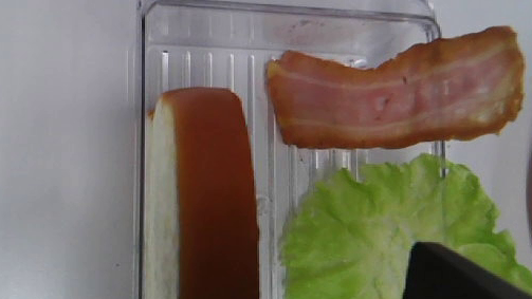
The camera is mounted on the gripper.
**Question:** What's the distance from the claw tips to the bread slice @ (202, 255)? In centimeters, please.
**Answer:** Approximately 0.7cm.

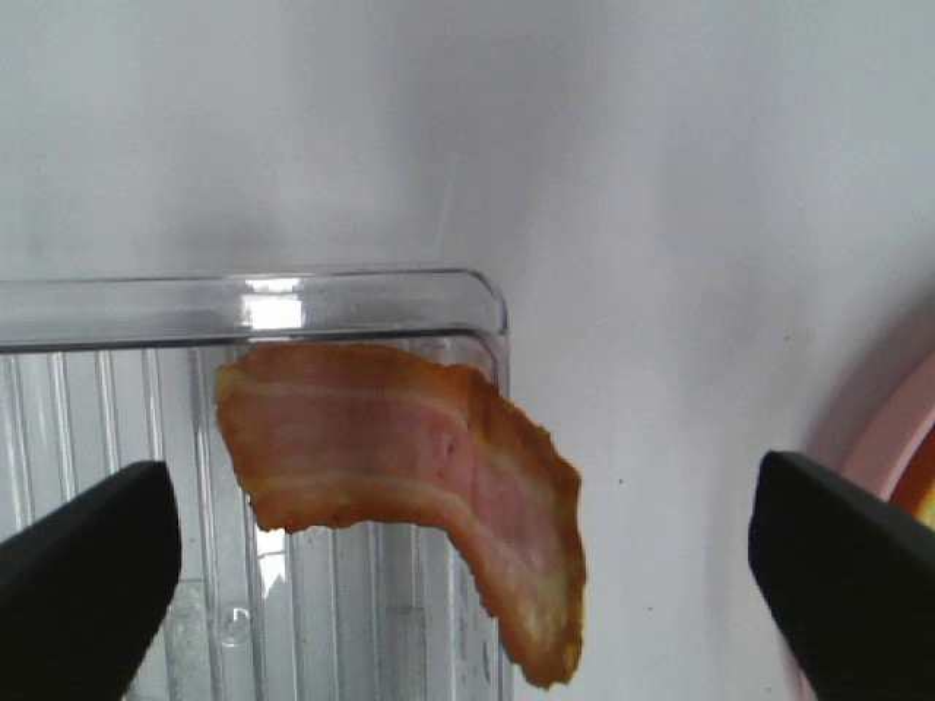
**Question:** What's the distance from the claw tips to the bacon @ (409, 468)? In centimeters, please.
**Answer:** Approximately 6.7cm.

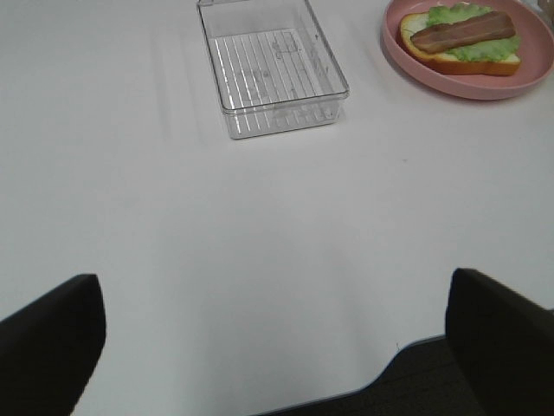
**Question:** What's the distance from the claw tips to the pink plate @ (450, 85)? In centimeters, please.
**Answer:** Approximately 44.4cm.

